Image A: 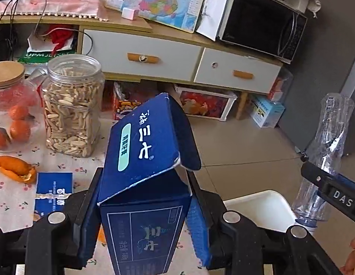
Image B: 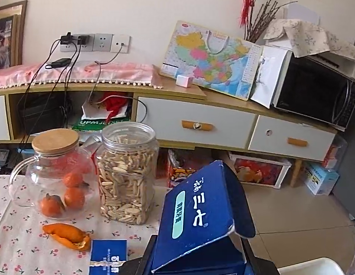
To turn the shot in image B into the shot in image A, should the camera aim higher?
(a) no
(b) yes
a
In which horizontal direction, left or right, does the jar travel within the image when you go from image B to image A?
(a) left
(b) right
a
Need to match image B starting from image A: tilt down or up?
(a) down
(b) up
b
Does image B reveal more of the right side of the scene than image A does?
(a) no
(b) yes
a
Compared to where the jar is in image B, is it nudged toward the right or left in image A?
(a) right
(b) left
b
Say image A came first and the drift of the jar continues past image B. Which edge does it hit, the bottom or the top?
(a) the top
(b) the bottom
b
